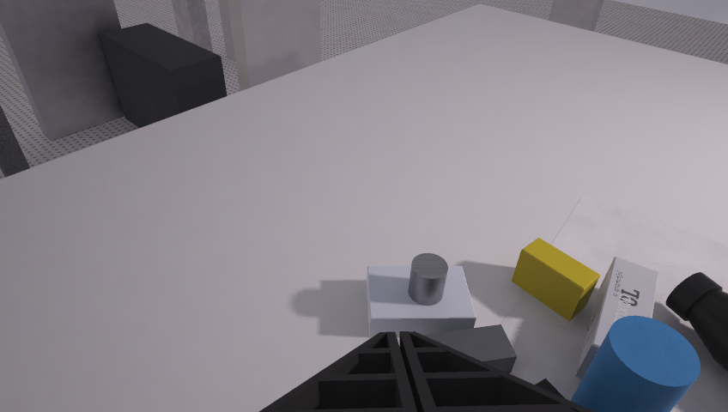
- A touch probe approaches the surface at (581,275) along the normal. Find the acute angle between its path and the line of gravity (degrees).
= 0
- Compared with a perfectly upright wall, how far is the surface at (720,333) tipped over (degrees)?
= 18
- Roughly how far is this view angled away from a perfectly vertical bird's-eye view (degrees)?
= 52
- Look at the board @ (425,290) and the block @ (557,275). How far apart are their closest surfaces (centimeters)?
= 3.8
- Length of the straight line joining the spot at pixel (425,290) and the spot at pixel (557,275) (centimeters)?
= 8.8
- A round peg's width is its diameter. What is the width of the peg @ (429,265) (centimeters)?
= 2.2
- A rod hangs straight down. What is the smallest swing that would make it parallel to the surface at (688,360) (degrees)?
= 90
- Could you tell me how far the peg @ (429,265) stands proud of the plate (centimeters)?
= 2.4
